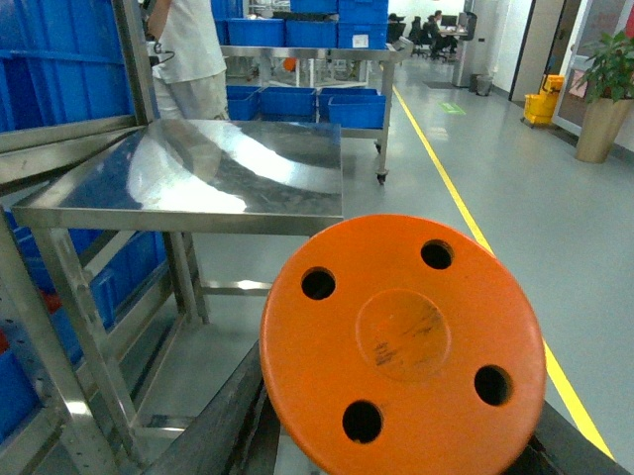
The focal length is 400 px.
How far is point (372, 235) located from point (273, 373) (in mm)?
29

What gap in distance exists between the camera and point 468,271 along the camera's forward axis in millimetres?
67

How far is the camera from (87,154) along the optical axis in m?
0.88

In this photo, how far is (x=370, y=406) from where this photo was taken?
0.06 meters

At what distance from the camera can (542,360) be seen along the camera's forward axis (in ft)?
0.21

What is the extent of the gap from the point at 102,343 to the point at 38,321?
15.7cm

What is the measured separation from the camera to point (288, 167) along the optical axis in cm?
85.7

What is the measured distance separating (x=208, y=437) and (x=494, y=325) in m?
0.05

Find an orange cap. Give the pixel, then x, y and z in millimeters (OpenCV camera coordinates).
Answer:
[400, 335], at (13, 15, 65)

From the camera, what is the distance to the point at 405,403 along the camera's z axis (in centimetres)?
6.4

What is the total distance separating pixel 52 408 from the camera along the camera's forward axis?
812mm

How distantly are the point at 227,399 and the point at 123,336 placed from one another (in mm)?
1248

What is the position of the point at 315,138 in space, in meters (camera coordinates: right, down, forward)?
(-0.021, -0.287, 1.060)

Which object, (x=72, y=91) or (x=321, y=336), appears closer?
(x=321, y=336)

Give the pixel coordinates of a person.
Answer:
(193, 58)

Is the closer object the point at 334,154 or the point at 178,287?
the point at 334,154

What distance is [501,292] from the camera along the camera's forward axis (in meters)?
0.07

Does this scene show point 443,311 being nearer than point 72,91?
Yes

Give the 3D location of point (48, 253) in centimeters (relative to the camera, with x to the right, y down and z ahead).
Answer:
(-48.4, 1.4, 69.8)
